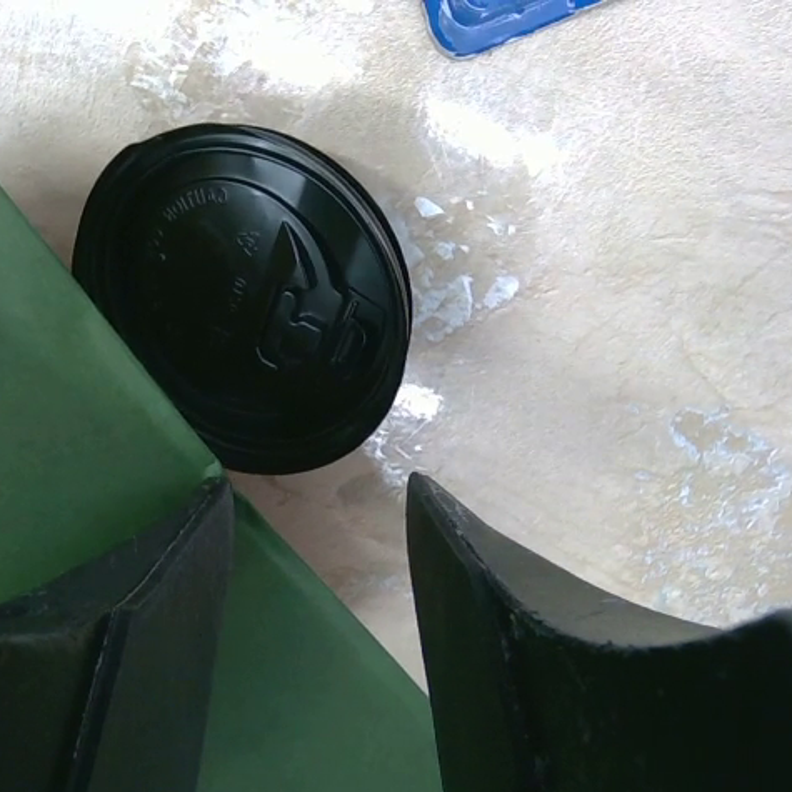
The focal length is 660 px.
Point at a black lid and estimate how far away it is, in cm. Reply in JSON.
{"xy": [239, 259], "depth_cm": 17.0}
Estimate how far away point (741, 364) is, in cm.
19.7
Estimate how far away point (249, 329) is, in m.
0.178
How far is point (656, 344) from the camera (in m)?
0.196
